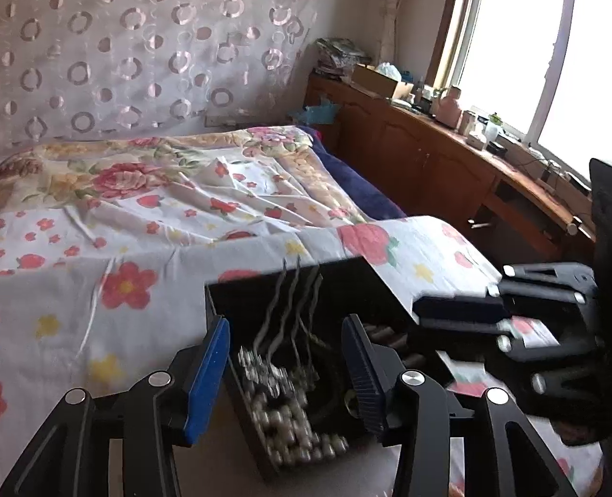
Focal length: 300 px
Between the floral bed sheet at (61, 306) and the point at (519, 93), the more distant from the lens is the point at (519, 93).
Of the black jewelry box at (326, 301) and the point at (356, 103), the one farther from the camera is the point at (356, 103).
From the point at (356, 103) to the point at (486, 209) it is 101 cm.
